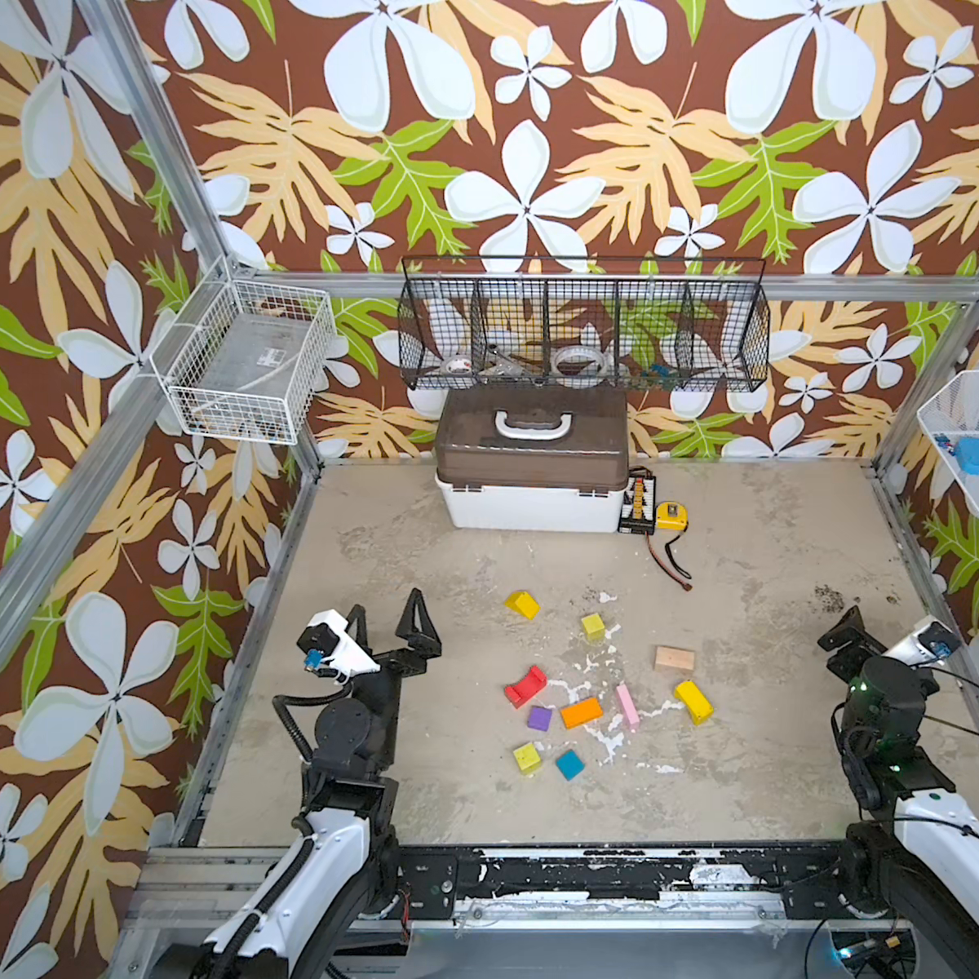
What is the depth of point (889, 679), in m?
0.643
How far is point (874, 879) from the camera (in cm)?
65.3
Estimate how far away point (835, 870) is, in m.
0.754
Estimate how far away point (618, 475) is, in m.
0.993
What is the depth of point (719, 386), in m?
1.113
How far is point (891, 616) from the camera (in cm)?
101.5
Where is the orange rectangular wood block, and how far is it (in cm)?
(577, 715), 89.6 cm
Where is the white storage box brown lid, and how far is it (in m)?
(511, 456), 0.955 m
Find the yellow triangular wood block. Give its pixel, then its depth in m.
(520, 600), 1.004 m
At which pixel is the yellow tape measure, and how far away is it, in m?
(674, 516), 1.110 m
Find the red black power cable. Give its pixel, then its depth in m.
(680, 572), 1.056 m
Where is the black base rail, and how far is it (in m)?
(795, 883), 0.759 m
